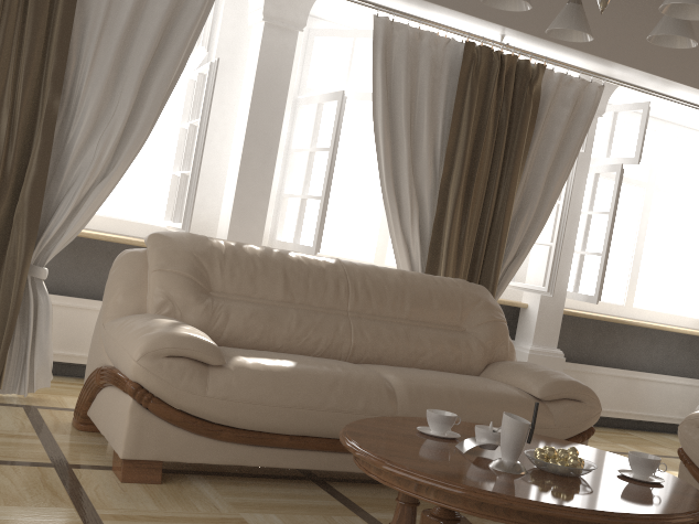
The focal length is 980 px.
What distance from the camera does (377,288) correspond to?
455cm

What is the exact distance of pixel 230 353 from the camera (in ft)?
12.5

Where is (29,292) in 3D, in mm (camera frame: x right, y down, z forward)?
(-1475, 144, 4623)

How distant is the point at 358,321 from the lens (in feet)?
14.5

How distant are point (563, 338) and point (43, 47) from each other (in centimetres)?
395

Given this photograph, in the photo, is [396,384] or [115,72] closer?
[396,384]

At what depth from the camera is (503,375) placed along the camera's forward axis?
452 centimetres

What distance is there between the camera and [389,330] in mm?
4465

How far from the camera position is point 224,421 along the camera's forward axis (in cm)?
361

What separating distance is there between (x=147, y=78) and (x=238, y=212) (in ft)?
3.00

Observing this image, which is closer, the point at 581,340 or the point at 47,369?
the point at 47,369

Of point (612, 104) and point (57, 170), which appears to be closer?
point (57, 170)

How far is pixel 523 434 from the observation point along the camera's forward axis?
2.82 metres

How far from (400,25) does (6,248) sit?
2.31m

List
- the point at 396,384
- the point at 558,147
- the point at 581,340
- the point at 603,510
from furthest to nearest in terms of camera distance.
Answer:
the point at 581,340, the point at 558,147, the point at 396,384, the point at 603,510

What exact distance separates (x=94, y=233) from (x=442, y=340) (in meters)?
1.95

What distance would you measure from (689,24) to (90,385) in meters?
2.67

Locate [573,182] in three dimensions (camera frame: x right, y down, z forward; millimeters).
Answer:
(1401, -496, 6039)

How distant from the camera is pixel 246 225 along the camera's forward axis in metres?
5.41

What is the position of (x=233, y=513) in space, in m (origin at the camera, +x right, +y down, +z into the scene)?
(-0.39, 0.85, 3.33)

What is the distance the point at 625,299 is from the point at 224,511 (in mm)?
4560

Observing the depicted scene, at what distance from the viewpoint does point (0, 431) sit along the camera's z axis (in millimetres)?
3948

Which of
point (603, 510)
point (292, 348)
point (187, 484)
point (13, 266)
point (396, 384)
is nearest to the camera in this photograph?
point (603, 510)
